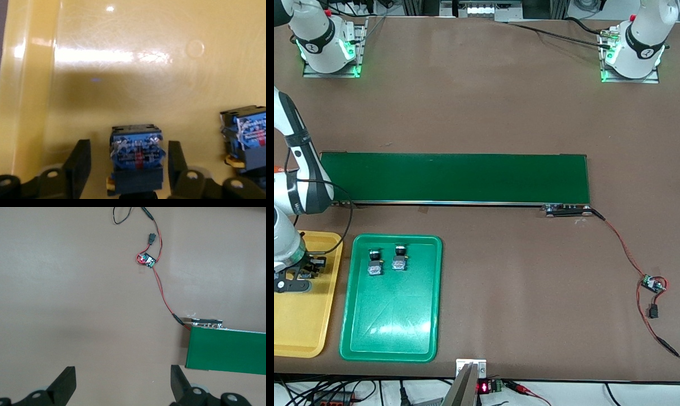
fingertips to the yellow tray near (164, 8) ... right by 2.5 cm, up by 10.1 cm, forward by 4.2 cm
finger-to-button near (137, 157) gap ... 0.5 cm
